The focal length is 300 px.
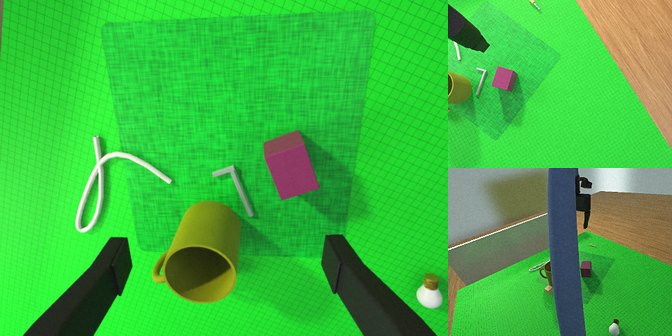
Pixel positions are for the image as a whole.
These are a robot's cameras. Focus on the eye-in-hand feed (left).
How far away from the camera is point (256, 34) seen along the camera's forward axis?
339 mm

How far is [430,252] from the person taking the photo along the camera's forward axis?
424 millimetres

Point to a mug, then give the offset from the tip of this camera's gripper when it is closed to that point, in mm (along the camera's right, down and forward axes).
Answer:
(201, 264), offset (-34, 93, 267)

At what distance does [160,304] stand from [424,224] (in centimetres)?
42.6

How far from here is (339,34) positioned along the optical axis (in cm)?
33.1

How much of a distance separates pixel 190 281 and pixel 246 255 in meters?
0.103

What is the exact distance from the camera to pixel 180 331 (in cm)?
53.7

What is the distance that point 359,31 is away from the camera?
1.075 feet

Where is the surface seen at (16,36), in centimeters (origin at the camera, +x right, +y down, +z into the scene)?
(-25.4, -16.0, 36.8)

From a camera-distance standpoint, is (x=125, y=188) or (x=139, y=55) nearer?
(x=139, y=55)

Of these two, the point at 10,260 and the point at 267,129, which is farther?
the point at 10,260

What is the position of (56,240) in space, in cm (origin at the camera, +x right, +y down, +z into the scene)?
(-26.9, 11.7, 48.5)

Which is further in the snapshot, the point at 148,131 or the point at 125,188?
the point at 125,188

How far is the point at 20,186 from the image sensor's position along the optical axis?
1.485 feet

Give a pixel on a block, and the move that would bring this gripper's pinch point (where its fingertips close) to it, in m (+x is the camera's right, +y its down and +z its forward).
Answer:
[289, 165], offset (0.072, -0.047, 0.175)

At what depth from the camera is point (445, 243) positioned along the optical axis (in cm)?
41.6

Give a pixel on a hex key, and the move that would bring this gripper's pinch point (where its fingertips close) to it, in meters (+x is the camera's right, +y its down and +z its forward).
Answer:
[237, 185], offset (0.017, -0.021, 0.245)

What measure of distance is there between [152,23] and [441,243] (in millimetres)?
475

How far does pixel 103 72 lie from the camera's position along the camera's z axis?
14.71 inches

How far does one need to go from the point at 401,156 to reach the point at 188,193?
0.281 meters

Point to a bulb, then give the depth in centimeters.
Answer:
(429,292), 42.1 centimeters
